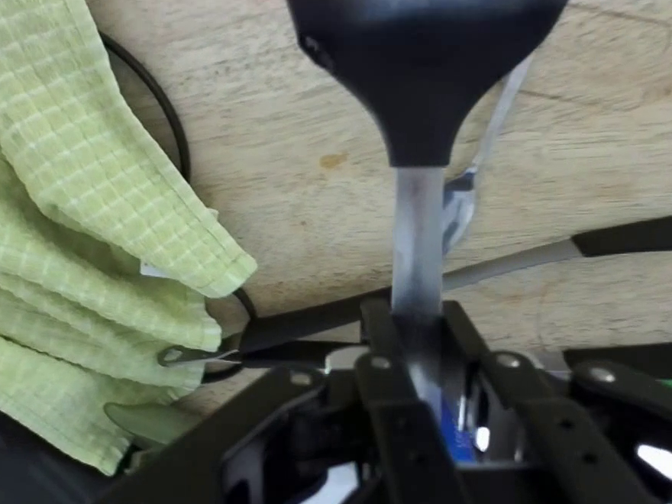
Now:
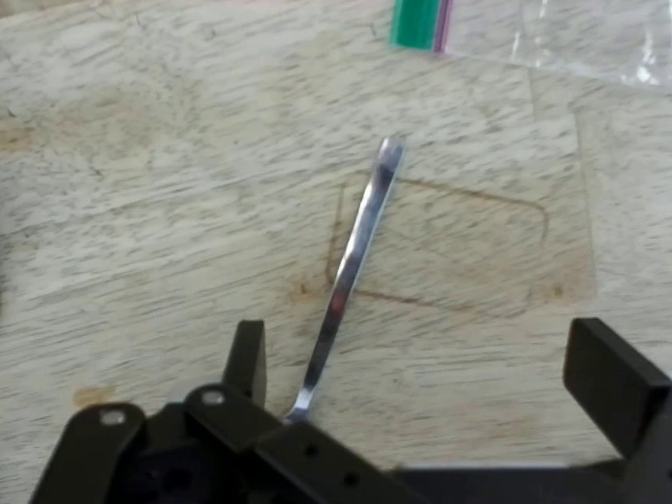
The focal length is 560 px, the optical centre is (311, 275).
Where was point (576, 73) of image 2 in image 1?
out of view
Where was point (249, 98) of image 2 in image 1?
out of view
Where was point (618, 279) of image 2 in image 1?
out of view
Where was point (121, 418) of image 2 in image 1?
on the gripper
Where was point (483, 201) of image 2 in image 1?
[624, 21]
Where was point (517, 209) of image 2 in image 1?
[649, 27]
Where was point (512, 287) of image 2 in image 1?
[633, 88]
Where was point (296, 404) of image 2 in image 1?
[467, 169]
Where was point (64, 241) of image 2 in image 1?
hidden
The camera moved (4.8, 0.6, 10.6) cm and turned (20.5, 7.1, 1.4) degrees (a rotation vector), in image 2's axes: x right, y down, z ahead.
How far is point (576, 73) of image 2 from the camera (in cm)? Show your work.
Same point in image 1: out of view, so can't triangulate
Depth by eye ≈ 18.1 cm
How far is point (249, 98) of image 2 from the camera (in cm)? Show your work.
Same point in image 1: out of view, so can't triangulate
Depth by eye ≈ 17.7 cm
